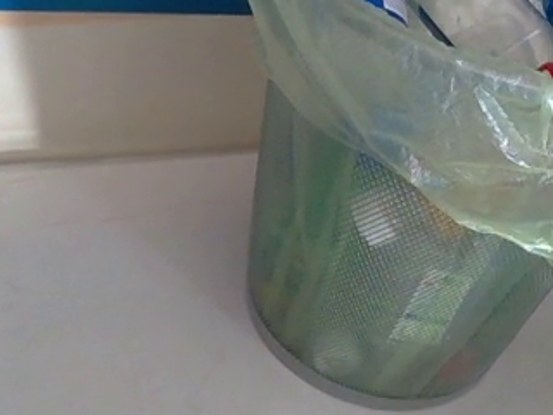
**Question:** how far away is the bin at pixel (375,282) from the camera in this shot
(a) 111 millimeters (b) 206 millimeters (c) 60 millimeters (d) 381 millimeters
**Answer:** (d) 381 millimeters

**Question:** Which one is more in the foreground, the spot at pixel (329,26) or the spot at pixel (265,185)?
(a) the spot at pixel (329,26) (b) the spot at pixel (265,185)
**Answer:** (a) the spot at pixel (329,26)

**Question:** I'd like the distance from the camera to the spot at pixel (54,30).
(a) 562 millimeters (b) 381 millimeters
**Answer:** (a) 562 millimeters

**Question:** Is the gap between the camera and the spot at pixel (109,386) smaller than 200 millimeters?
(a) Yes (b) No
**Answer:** (b) No

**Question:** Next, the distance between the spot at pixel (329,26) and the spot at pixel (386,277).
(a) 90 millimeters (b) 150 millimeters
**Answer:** (b) 150 millimeters

